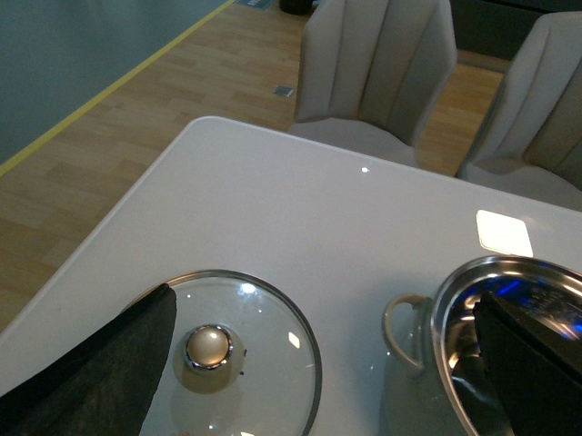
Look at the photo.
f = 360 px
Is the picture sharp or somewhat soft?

Somewhat soft

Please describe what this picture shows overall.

A white table holds a clear lid with a round knob and a metal pot with a handle. Light padded chairs stand behind the table on a wood-look floor. Dark gripper fingers reach in from the bottom corners.

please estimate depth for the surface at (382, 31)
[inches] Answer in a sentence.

In this image, the depth of the surface at (382, 31) is roughly 46.4 inches.

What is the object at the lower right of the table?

It is a metal cooking pot with a looped handle.

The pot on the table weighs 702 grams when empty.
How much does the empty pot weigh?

The empty pot weighs 702 grams.

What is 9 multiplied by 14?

126

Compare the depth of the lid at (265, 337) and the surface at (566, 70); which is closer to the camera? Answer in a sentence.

From the camera's viewpoint, the closer of the lid at (265, 337) and the surface at (566, 70) is the lid at (265, 337).

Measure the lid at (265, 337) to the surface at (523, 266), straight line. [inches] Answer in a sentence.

In the real scene, the lid at (265, 337) and the surface at (523, 266) are separated by 11.3 inches, point to point.

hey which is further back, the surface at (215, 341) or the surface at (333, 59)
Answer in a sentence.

Of the surface at (215, 341) and the surface at (333, 59), the more distant from the viewpoint is the surface at (333, 59).

